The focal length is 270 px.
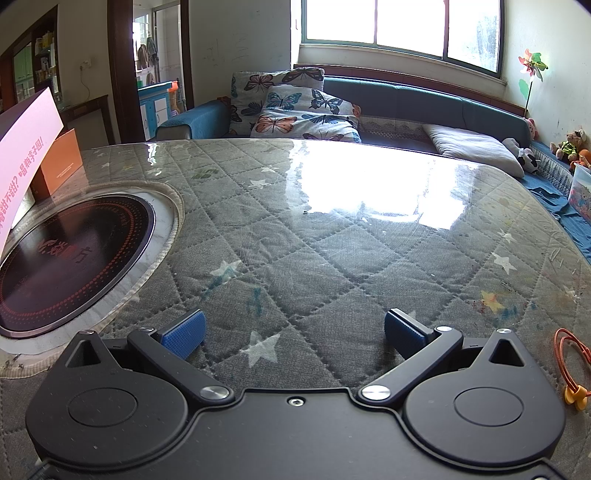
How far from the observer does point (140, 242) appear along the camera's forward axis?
227 mm

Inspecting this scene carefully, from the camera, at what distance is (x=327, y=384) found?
12.5 centimetres

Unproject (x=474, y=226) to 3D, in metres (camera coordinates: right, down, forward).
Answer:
(0.186, -0.019, 0.243)

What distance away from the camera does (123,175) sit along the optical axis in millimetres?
357

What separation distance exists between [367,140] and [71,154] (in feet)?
5.215

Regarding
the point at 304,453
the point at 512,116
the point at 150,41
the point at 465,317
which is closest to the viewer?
the point at 304,453

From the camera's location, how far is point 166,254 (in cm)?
20.8

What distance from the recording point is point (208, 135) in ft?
4.727

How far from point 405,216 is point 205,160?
0.287 meters

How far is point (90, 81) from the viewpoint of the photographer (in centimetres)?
175.2

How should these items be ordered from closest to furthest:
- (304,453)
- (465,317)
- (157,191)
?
(304,453)
(465,317)
(157,191)

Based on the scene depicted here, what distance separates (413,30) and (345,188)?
8.964 feet

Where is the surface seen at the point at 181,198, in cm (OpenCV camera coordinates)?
(-12.8, -5.2, 28.5)

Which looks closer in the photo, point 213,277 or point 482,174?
point 213,277

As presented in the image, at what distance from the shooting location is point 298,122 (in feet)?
4.683

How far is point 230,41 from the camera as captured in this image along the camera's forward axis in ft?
5.135

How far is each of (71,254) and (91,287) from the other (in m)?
0.075

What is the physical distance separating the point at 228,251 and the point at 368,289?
0.109 meters

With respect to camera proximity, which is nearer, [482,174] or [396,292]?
[396,292]

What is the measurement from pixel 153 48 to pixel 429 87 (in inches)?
145.93

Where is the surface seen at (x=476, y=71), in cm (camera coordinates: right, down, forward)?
(182.1, -175.9, 191.1)

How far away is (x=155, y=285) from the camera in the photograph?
179mm

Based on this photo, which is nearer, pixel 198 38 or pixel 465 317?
pixel 465 317
